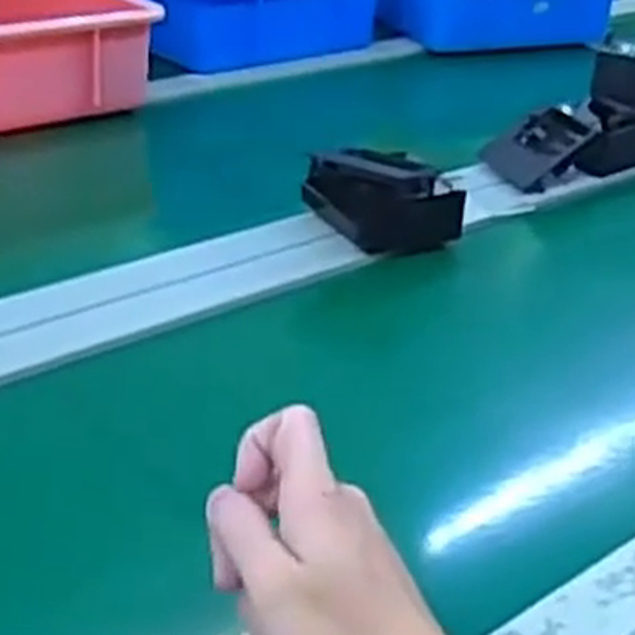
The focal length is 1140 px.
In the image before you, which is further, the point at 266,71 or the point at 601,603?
the point at 266,71

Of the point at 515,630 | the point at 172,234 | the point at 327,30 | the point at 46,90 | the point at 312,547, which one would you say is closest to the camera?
the point at 312,547

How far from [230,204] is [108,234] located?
0.585ft

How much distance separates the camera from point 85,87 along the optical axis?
1018 millimetres

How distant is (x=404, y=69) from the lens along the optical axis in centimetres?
137.3

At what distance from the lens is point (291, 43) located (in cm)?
125.2

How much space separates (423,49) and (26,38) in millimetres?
555

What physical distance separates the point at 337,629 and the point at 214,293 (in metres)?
0.397

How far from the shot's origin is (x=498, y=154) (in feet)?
3.180

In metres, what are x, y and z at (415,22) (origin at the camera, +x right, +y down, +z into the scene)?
(0.116, -0.349, 1.348)

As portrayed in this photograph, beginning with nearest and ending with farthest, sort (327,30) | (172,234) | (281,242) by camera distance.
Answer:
(281,242) < (172,234) < (327,30)

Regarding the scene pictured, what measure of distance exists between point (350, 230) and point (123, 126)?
0.368m

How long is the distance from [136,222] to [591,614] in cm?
72.0

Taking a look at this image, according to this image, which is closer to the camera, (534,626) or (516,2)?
(534,626)

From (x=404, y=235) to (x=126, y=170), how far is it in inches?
14.62

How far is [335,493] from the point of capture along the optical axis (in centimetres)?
43.0

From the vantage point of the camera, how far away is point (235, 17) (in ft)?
3.909

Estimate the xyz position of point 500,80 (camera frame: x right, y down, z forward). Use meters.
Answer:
(0.227, -0.294, 1.412)

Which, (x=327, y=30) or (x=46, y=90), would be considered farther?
(x=327, y=30)

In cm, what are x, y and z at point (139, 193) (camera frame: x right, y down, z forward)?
(-17.3, -12.1, 111.5)

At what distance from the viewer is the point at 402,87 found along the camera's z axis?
138.0 centimetres

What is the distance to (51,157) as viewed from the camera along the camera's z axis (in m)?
1.043

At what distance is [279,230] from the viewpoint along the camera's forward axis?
0.849 meters
